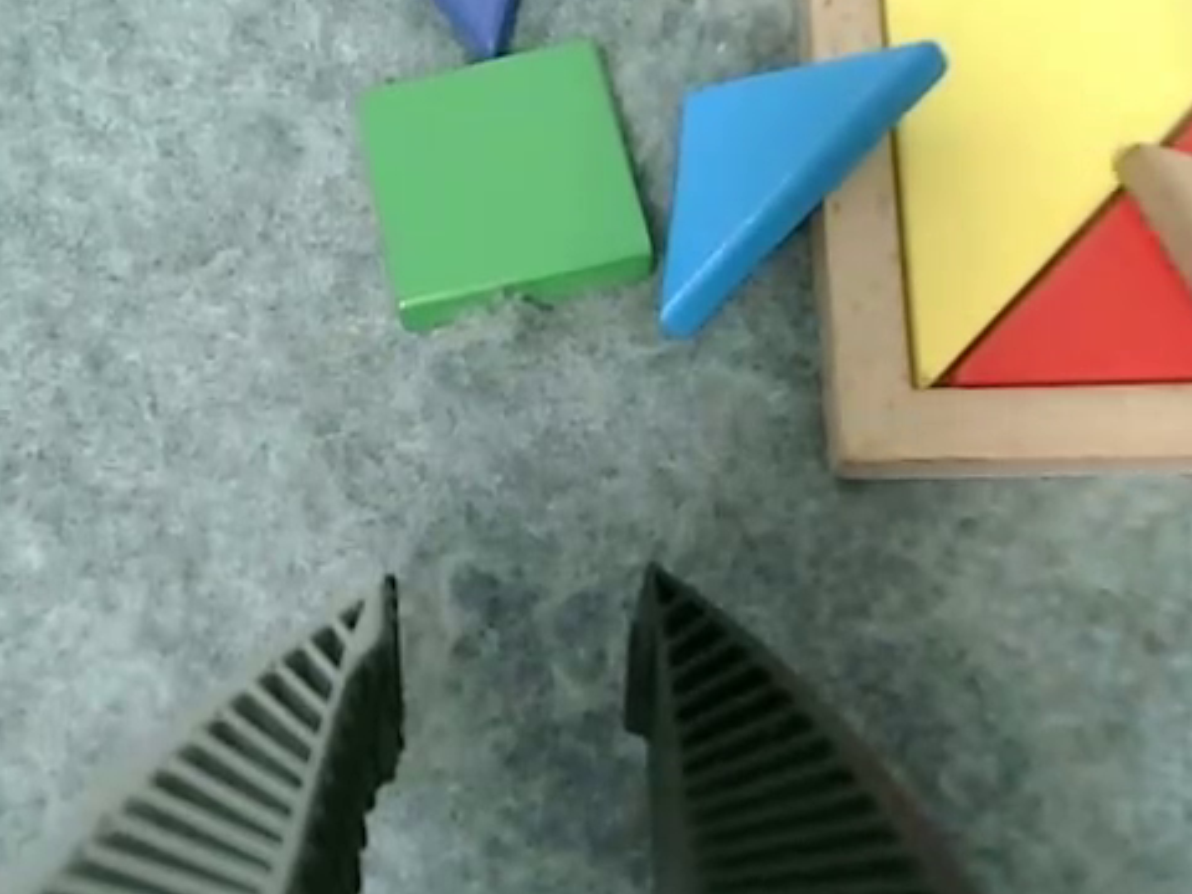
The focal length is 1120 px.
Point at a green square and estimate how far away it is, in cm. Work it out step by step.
Pixel: (500, 160)
Endpoints: (382, 214), (623, 155)
Span in the image = √((623 − 382)² + (214 − 155)²) = 248 px
Actual span ≈ 3.4 cm
Depth = focal length × actual span / span in the image = 1120 × 3.4 / 248 = 15.4 cm
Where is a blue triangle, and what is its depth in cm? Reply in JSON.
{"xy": [776, 140], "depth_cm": 14.8}
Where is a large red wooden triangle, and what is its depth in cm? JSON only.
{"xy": [1111, 314], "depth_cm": 14.4}
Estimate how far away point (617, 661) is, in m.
0.149
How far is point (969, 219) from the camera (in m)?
0.148
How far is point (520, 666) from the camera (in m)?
0.150
